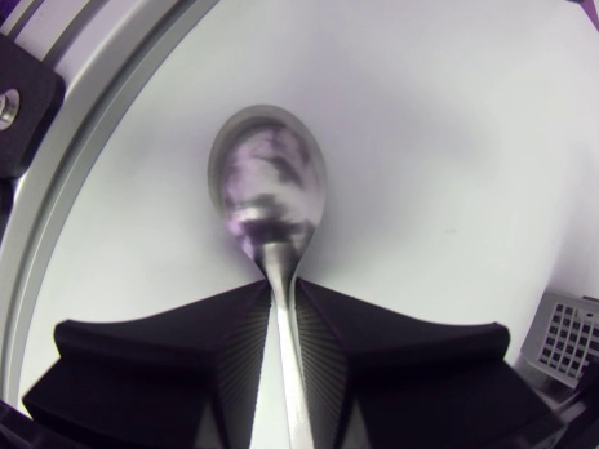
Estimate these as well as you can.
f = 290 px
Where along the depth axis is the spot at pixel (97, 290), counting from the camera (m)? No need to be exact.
0.11m
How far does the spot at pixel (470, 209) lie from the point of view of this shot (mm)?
128mm
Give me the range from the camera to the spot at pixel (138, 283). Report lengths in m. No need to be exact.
0.11m
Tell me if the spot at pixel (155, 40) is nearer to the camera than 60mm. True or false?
False
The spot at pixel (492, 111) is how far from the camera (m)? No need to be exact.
0.13m
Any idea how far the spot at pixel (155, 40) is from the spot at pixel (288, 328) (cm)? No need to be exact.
12cm
